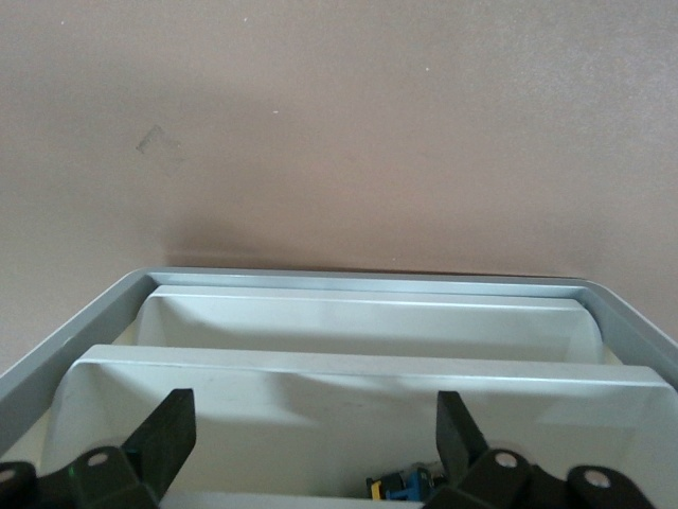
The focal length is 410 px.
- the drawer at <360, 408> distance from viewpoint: 17.7 cm
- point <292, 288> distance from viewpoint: 24.1 cm
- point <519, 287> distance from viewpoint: 23.4 cm
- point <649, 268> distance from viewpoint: 24.0 cm
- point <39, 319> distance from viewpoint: 28.6 cm
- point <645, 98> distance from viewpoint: 20.4 cm
